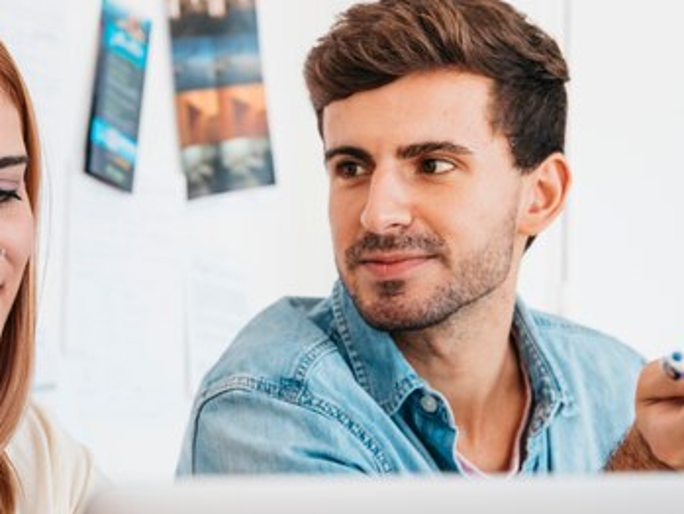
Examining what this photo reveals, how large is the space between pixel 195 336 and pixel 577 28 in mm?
960

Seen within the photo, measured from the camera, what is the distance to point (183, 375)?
2490 mm

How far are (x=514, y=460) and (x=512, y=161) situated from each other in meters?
0.29

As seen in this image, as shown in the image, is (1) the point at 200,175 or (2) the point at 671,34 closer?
(1) the point at 200,175

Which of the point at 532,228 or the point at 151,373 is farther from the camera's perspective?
the point at 151,373

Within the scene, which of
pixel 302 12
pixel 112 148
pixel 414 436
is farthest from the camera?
pixel 302 12

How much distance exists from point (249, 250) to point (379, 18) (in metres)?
1.27

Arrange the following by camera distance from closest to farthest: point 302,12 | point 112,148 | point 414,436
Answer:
1. point 414,436
2. point 112,148
3. point 302,12

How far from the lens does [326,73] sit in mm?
1392

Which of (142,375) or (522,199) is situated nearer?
(522,199)

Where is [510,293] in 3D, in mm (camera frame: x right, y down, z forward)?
(165, 36, 1475)

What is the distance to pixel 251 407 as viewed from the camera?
1220 millimetres

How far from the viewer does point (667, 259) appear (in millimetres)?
2984

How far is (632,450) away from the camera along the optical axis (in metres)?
1.26

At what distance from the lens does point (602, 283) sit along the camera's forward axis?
9.48 feet

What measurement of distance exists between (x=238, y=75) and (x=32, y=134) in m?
1.52

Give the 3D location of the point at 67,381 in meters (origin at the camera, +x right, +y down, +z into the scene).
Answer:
(-0.41, 0.19, 2.21)

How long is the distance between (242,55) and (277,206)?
0.29 m

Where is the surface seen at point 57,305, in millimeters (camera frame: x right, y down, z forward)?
(-422, 71, 2198)

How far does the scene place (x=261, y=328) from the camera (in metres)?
1.32

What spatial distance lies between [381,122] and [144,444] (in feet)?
3.75

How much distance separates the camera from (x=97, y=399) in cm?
228

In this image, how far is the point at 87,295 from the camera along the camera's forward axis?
226 centimetres
